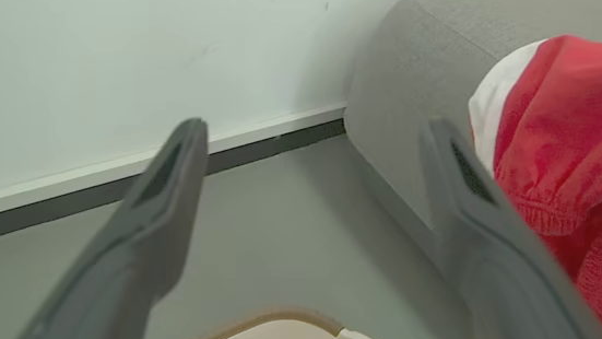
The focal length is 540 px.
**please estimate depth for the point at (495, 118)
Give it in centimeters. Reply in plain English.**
Approximately 31.4 cm.

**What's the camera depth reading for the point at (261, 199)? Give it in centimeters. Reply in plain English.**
I'd estimate 78.8 cm.

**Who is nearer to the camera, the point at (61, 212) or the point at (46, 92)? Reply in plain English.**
The point at (46, 92) is closer.

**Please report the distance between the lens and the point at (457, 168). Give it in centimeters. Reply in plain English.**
Approximately 9.6 cm.

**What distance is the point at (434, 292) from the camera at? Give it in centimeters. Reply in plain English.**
About 71.5 cm.

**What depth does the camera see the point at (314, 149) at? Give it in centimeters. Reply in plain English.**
Estimated at 88.8 cm.

